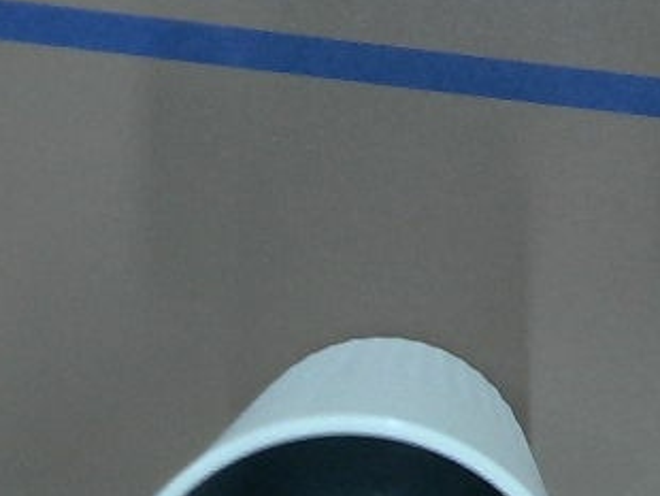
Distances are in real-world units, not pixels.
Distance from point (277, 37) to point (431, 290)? 7.4 cm
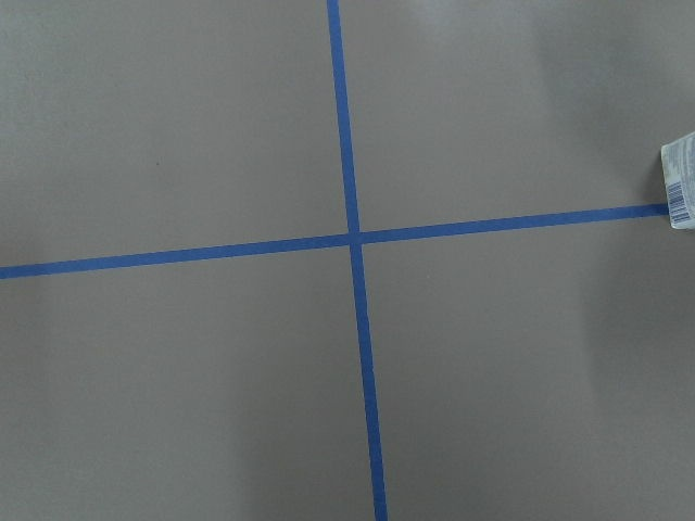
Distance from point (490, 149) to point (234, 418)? 31.1 cm
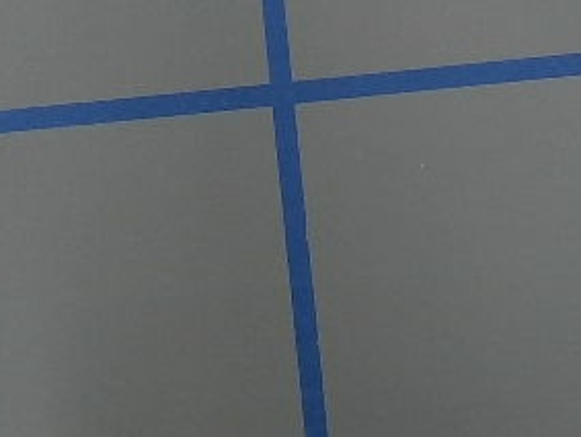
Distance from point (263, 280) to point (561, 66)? 16.2 cm
